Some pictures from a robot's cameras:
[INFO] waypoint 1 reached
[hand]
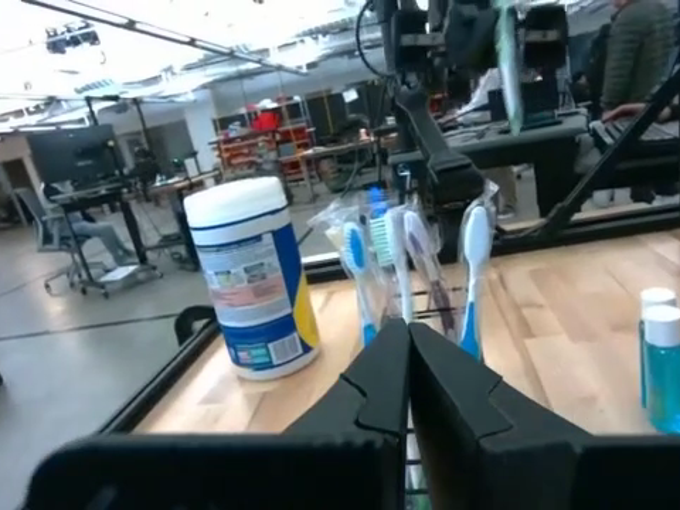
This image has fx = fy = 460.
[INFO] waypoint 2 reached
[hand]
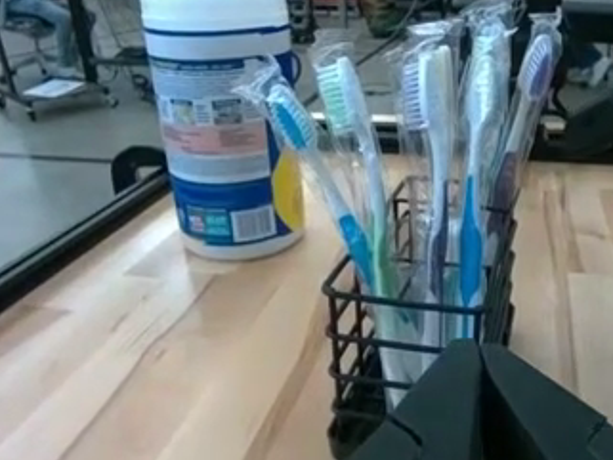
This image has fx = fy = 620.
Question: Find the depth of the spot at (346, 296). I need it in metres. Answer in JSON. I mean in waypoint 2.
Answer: {"answer_m": 0.27}

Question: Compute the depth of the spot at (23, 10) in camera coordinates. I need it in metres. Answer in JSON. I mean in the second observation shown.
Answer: {"answer_m": 3.81}

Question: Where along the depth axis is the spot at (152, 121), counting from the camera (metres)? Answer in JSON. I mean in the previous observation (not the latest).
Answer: {"answer_m": 4.71}

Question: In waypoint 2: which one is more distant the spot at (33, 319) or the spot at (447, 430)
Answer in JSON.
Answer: {"answer": "spot at (33, 319)"}

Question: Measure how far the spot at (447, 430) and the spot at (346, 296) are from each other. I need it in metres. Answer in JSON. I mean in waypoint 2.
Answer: {"answer_m": 0.21}

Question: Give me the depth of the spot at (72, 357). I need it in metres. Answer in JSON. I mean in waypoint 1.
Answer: {"answer_m": 2.62}

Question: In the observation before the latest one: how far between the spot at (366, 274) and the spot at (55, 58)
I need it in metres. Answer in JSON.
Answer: {"answer_m": 5.37}

